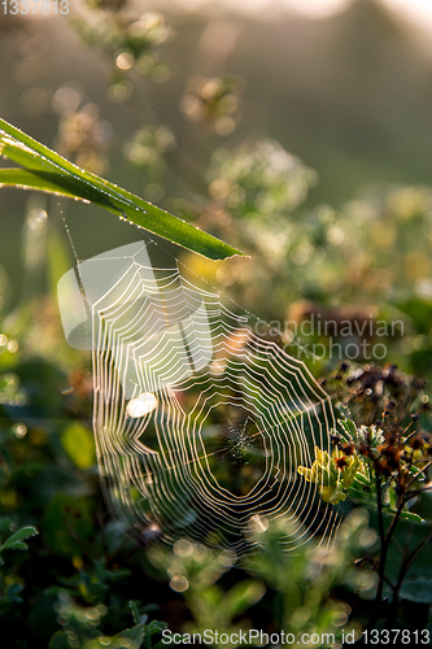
Input: Report the depth value at the green leaf located at (243, 596). Answer in millimeters. Say it as you would aloud.
Output: Three hundred eighty-three millimetres.
Input: Report the depth value at the spot at pixel (35, 554). Answer in millimeters. Say it as you would aloud.
Output: Five hundred one millimetres.
Input: Report the depth value at the spiral web thread located at (196, 409). Answer in millimeters. Say it as you would aloud.
Output: Five hundred fifty-four millimetres.
Input: Report the depth value at the spot at pixel (417, 323). Answer in millimeters. Say it as you would aloud.
Output: Six hundred ninety-three millimetres.
Input: Report the depth value at the spot at pixel (177, 408). Answer in millimeters. Say it as you would aloud.
Output: Five hundred forty-two millimetres.
Input: Report the depth value at the spot at pixel (113, 421). Answer in millimeters. Say it as you would aloud.
Output: Five hundred thirty-two millimetres.
Input: What is the distance between the spot at pixel (113, 421) and the spiral web thread located at (196, 409), measured point to point? Answer in millimeters. Say it as you would aloud.
Output: Sixty-five millimetres.
Input: What's the spatial distance between the green leaf located at (243, 596) and the spot at pixel (35, 554)? Answer in millimeters. Say it as you would aloud.
Output: One hundred eighty-four millimetres.
